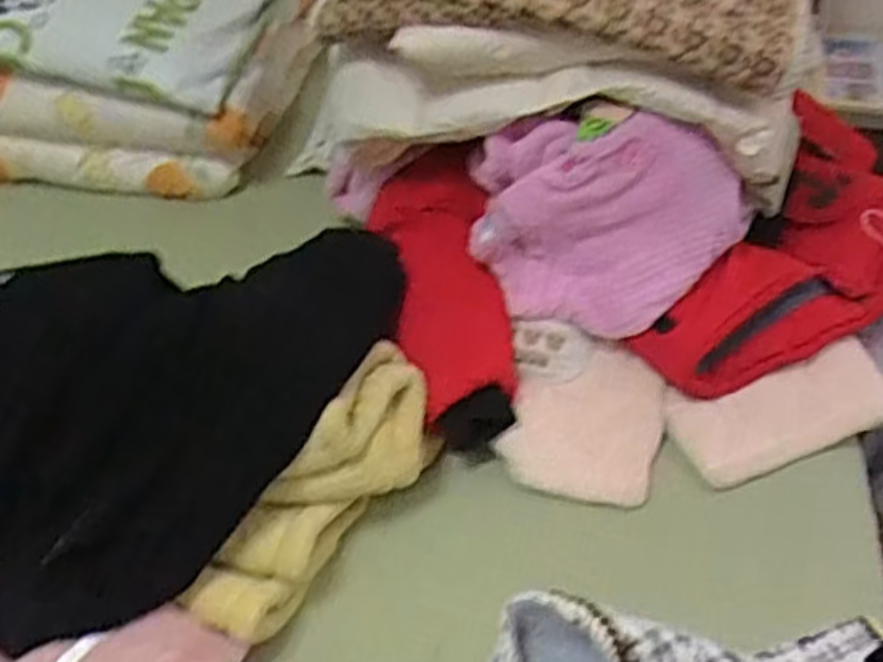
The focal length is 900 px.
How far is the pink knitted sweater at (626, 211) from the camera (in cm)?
101.0
